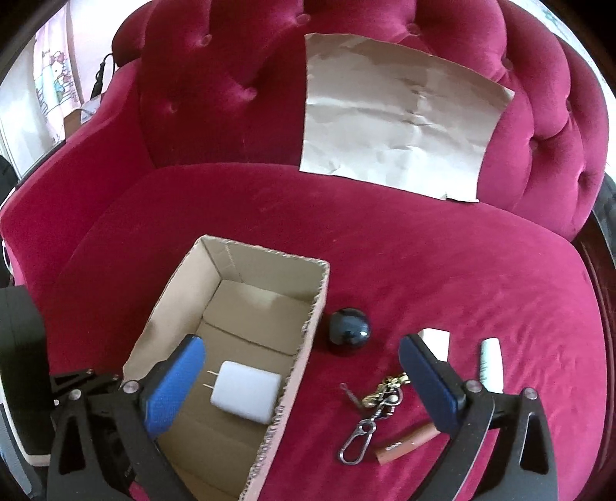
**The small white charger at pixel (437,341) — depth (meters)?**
0.180 meters.

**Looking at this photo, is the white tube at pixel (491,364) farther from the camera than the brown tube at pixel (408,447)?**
Yep.

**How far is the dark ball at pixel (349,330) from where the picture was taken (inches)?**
7.0 inches.

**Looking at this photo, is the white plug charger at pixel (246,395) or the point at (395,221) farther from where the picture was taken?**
The point at (395,221).

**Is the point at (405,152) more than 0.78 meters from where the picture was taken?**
Nope.

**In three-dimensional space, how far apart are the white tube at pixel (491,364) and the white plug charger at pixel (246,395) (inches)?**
8.9 inches.

